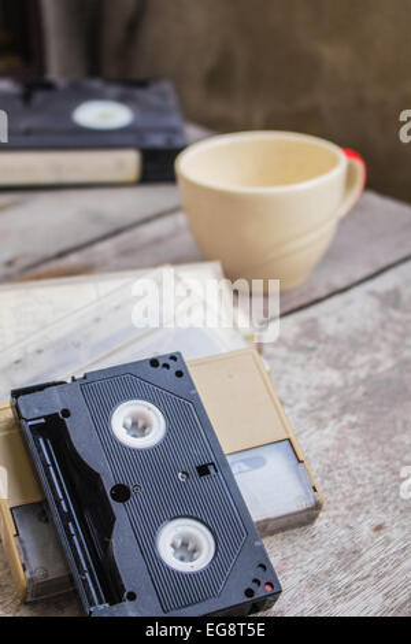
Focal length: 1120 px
1. Find the depth of the cup rim at column 251, row 136. No need to be exact.
0.59 m
2. So how far is the video cassette tape at column 144, row 493 from the spot at column 107, row 204? No need to be exact.
0.28 m
3. Let me know the depth of the cream ceramic cup at column 267, row 200. No need to be exact.
0.53 m
4. How far is the video cassette tape at column 144, row 493 from me, looking through this camera? No need to be exact.
0.42 m
